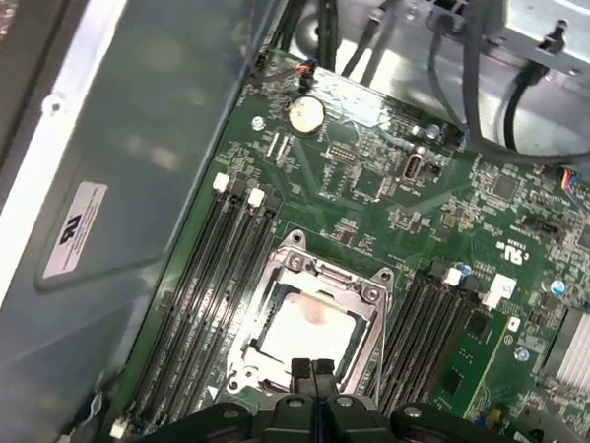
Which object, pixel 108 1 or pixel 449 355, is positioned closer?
pixel 108 1

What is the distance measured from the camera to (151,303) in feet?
0.75

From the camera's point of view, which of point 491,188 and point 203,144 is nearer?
point 203,144

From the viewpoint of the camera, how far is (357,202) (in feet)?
0.74

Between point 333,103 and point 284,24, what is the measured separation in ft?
0.20

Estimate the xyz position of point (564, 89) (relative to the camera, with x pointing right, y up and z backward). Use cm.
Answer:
(16.6, 8.2, -24.1)

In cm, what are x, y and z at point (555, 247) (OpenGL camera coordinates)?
(15.2, -1.5, -22.8)

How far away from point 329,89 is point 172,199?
10.8cm

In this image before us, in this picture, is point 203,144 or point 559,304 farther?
point 559,304

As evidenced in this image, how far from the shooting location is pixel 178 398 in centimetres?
22.4

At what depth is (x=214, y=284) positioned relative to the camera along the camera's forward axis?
0.22 metres

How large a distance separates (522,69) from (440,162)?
0.08 m

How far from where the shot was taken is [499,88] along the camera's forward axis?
24.0cm

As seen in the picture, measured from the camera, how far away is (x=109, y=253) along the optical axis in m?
0.15

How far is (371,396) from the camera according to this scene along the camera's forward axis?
0.741 ft

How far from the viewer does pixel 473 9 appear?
15.8 cm

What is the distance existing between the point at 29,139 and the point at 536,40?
0.17m

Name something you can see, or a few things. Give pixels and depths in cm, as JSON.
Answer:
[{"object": "cpu cover", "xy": [358, 287], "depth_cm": 22.4}]
